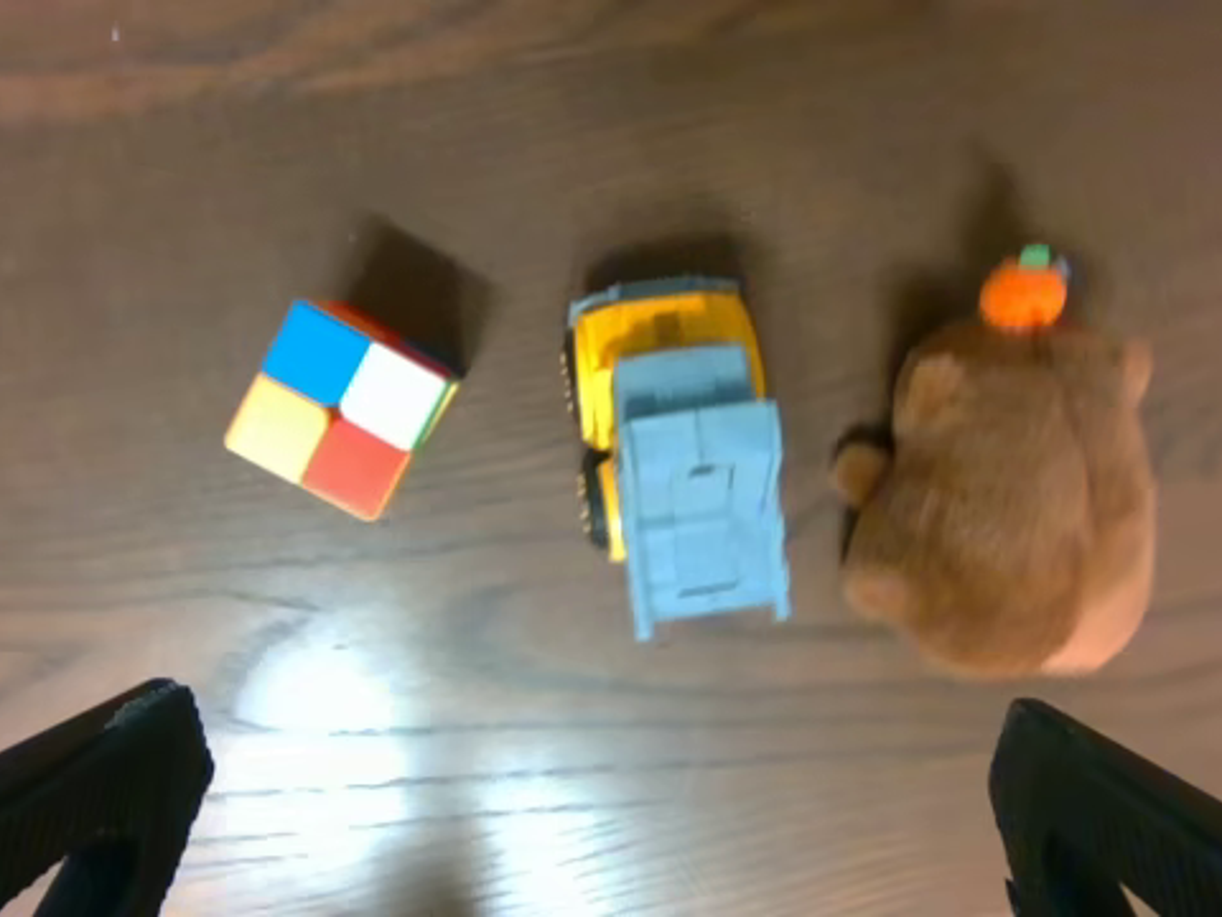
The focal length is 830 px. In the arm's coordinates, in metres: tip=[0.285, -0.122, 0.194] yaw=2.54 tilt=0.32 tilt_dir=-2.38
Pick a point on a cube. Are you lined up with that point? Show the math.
Cube: pixel (347, 398)
Spot straight below the gripper: (550, 487)
Offset right in the image ≈ -0.060 m
Offset up in the image ≈ 0.034 m
Image right, in the arm's axes = (cos(yaw), sin(yaw)) = (cos(2.54), sin(2.54)) = (-0.824, 0.566)
Image up, in the arm's axes = (-sin(yaw), cos(yaw)) = (-0.566, -0.824)
Move = offset right × image right + offset up × image up = -0.060 × (-0.824, 0.566) + 0.034 × (-0.566, -0.824) = (0.030, -0.062) m
Target = tip + move = (0.285, -0.122) + (0.030, -0.062) = (0.315, -0.184) m
Distance to move = √(0.030² + (-0.062)²) = 0.069 m
Lined up (within 0.02 m)? 0.069 ≥ 0.02, so no
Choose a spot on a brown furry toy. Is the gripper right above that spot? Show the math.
Brown furry toy: pixel (996, 561)
Spot straight below the gripper: (550, 487)
Offset right in the image ≈ 0.131 m
Offset up in the image ≈ -0.013 m
Image right, in the arm's axes = (cos(yaw), sin(yaw)) = (cos(2.54), sin(2.54)) = (-0.824, 0.566)
Image up, in the arm's axes = (-sin(yaw), cos(yaw)) = (-0.566, -0.824)
Move = offset right × image right + offset up × image up = 0.131 × (-0.824, 0.566) + (-0.013) × (-0.566, -0.824) = (-0.101, 0.085) m
Target = tip + move = (0.285, -0.122) + (-0.101, 0.085) = (0.184, -0.037) m
Distance to move = √((-0.101)² + 0.085²) = 0.132 m
Lined up (within 0.02 m)? 0.132 ≥ 0.02, so no
